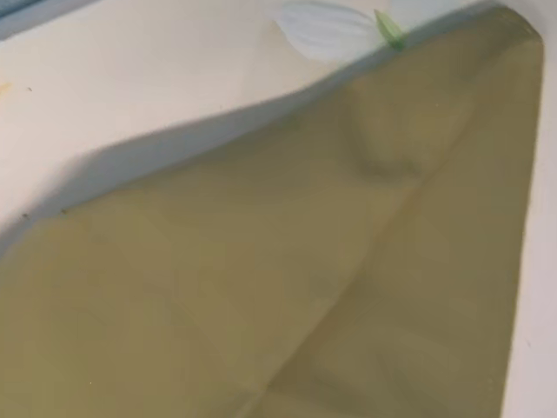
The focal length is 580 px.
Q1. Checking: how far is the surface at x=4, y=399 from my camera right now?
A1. 27.7 centimeters

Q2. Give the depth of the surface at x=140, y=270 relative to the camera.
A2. 29.2 centimeters

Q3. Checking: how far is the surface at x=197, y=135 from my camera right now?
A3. 33.9 centimeters

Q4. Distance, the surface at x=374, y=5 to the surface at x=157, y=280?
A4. 18.7 centimeters

